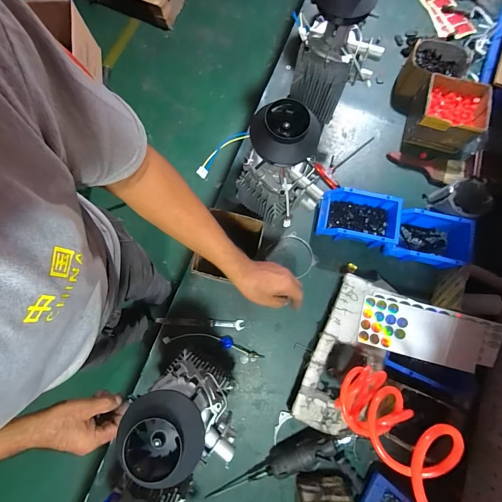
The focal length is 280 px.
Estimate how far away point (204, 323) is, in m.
0.659
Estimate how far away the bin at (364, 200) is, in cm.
68.5
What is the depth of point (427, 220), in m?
0.634
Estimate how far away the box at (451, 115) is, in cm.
72.8
